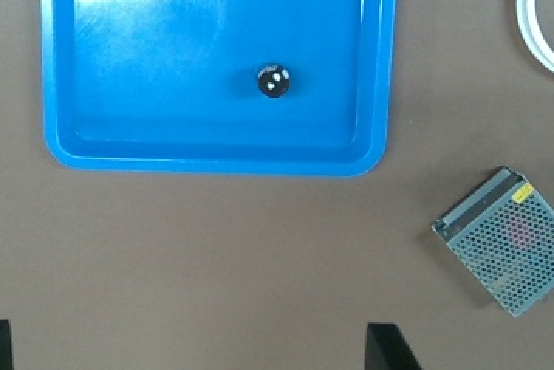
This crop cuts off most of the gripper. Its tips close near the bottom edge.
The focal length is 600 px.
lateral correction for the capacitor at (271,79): right
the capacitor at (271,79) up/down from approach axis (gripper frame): 7.3 cm up
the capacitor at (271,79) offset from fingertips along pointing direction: 39.7 cm
